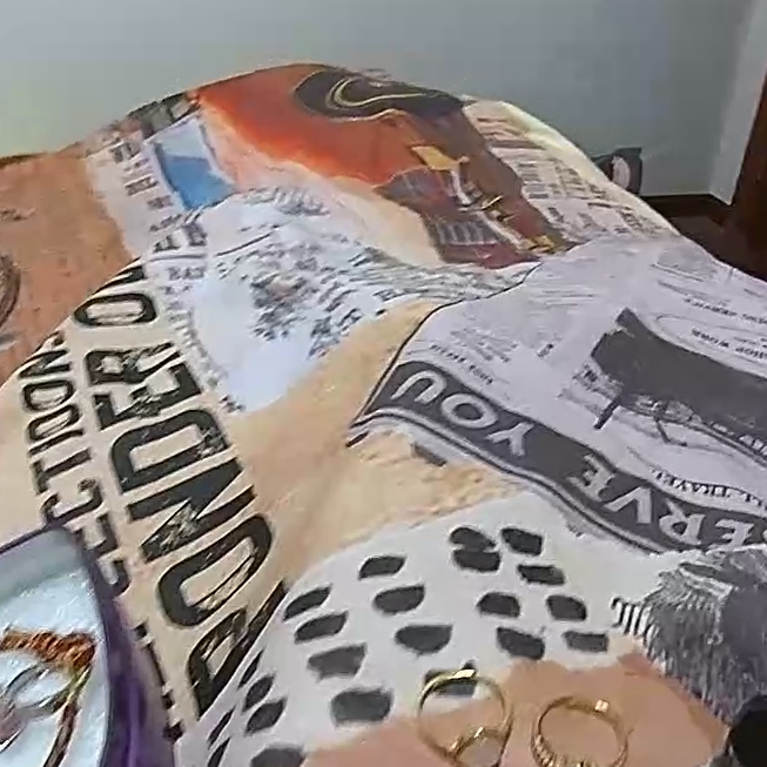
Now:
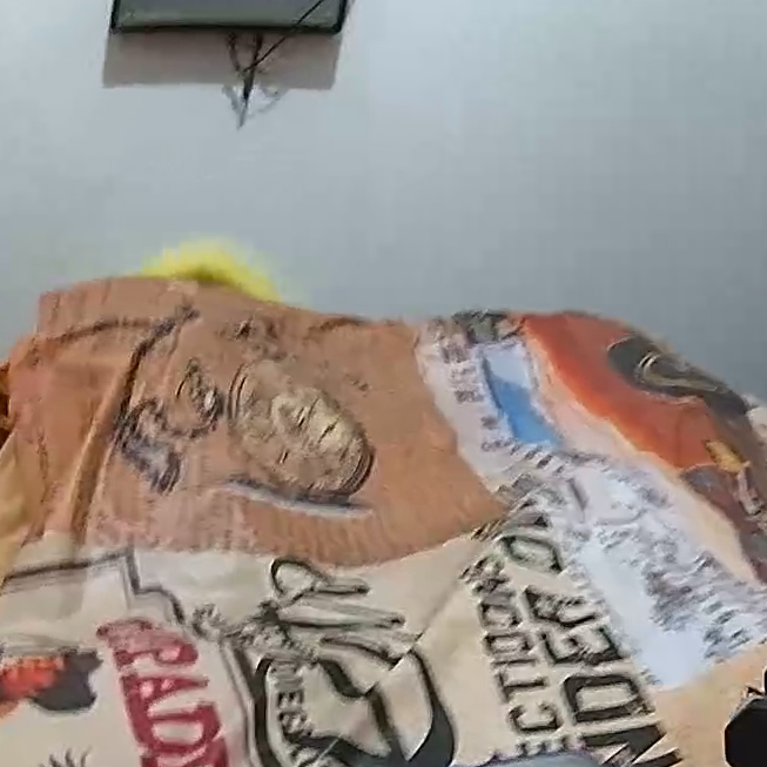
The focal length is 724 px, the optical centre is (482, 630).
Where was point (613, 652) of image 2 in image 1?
[189, 388]
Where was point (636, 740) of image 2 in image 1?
[202, 490]
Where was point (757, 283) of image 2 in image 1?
[515, 11]
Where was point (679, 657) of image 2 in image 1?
[279, 367]
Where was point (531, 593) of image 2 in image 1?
[94, 356]
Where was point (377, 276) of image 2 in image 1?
[92, 112]
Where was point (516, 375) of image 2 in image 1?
[192, 148]
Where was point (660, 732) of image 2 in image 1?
[236, 469]
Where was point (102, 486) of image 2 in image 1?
out of view
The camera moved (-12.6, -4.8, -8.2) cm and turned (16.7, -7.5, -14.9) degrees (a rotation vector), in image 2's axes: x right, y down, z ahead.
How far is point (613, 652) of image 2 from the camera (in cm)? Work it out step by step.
Match in image 1: (189, 388)
Lens distortion: too large to triangulate
Estimated depth ≈ 36.0 cm
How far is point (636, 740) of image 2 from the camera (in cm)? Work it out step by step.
Match in image 1: (202, 490)
Lens distortion: too large to triangulate
Estimated depth ≈ 32.2 cm
